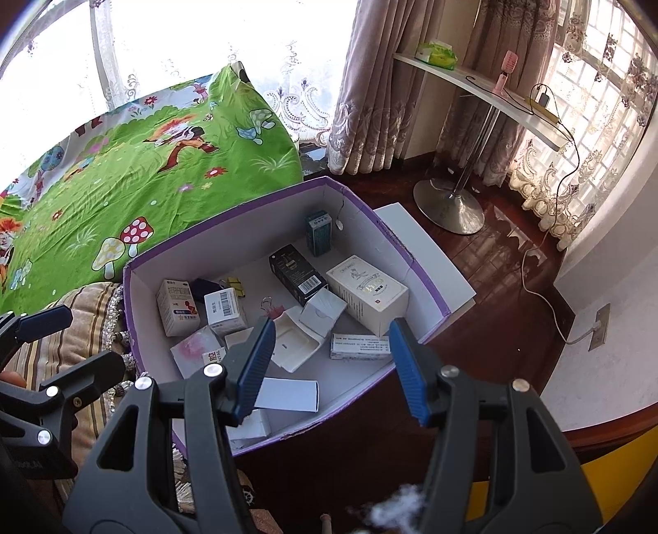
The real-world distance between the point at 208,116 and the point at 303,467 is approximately 100.9 cm.
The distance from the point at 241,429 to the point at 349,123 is 104.6 cm.
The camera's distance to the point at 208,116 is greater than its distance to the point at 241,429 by 26.1 cm.
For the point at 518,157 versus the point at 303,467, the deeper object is the point at 518,157.
